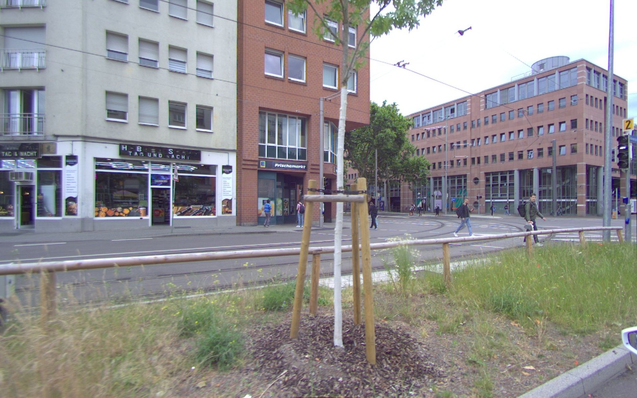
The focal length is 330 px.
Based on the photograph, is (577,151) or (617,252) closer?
(617,252)

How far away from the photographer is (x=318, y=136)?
21.8m

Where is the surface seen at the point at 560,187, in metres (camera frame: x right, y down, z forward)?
(38.87, -2.10, 52.95)

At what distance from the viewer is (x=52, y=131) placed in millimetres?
15768

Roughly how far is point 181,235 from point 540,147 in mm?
51346

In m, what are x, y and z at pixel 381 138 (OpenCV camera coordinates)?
(7.82, -7.87, 42.37)

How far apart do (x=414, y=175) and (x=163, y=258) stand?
175 feet

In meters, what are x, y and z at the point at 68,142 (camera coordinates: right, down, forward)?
(-12.25, -2.73, 15.83)

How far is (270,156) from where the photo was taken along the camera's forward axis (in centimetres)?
2150

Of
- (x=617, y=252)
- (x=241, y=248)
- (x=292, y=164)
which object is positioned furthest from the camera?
(x=292, y=164)

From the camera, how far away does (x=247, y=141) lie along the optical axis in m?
20.2

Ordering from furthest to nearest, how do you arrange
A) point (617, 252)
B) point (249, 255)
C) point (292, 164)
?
point (292, 164)
point (249, 255)
point (617, 252)

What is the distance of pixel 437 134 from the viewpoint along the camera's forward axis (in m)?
63.5

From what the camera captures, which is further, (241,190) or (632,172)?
(632,172)

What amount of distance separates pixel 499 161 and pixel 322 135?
40934 mm

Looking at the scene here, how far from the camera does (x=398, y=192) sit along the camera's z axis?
72.6m

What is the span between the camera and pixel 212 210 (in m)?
19.3

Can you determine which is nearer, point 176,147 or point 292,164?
point 176,147

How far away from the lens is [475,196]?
173ft

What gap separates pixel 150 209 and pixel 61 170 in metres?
5.62

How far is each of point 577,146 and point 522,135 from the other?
7.62 metres

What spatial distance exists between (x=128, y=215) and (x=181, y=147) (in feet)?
14.6

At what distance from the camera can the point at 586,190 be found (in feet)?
156
